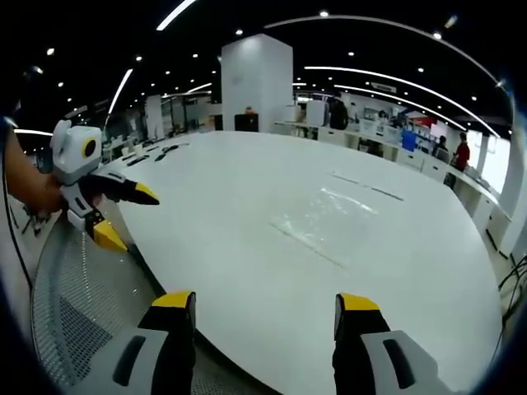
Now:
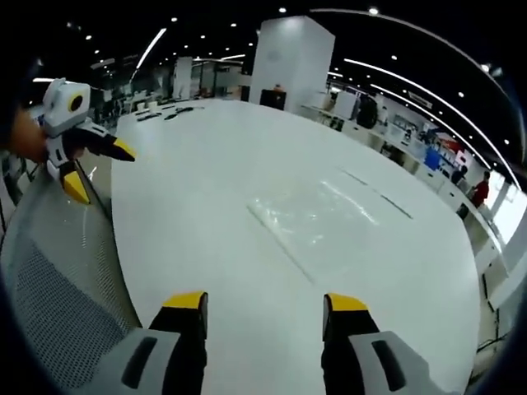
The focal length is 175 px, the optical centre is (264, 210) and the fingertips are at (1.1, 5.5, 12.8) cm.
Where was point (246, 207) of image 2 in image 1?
[268, 224]
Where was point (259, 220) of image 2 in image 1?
[283, 232]
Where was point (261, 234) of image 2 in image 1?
[289, 242]
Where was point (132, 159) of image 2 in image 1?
[157, 202]
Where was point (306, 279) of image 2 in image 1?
[339, 267]
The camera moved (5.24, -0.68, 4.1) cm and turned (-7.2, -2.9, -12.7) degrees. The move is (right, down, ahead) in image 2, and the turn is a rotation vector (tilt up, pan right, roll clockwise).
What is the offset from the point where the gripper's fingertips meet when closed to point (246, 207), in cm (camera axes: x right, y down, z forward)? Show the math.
Match in image 1: (268, 224)
Lens distortion: small
With the camera's turn undone = (268, 224) rotated by (7.2, 2.9, 12.7) degrees = (276, 204)
Disparity in x = 276 - 246 = 30 px
Pixels from centre = 276 - 264 = 12 px
Depth = (focal length * move right - pixels from centre * move ahead) / disparity = (175 * 5.24 - 12 * 4.1) / 30 = (917 - 49.2) / 30 = 867.8 / 30 = 28.9 cm
Right of the camera = (x - centre x) * depth / focal length = (246 - 264) * 28.9 / 175 = -3.0 cm
Down from the camera = (y - centre y) * depth / focal length = (207 - 210) * 28.9 / 175 = -0.5 cm
Offset = (right, down, depth) - fingertips = (-3.0, -0.5, 28.9) - (1.1, 5.5, 12.8) = (-4.1, -6.0, 16.1) cm
Between the fingers? no
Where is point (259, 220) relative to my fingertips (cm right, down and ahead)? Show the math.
Match in image 1: (283, 232)
Lens distortion: small
With the camera's turn undone = (283, 232) rotated by (7.2, 2.9, 12.7) degrees = (289, 215)
Disparity in x = 289 - 259 = 30 px
Pixels from centre = 289 - 264 = 25 px
Depth = (focal length * move right - pixels from centre * move ahead) / disparity = (175 * 5.24 - 25 * 4.1) / 30 = (917 - 102.5) / 30 = 814.5 / 30 = 27.1 cm
Right of the camera ~ -0.7 cm
Down from the camera ~ 1.7 cm
Offset = (right, down, depth) - fingertips = (-0.7, 1.7, 27.1) - (1.1, 5.5, 12.8) = (-1.8, -3.8, 14.3) cm
Between the fingers? no
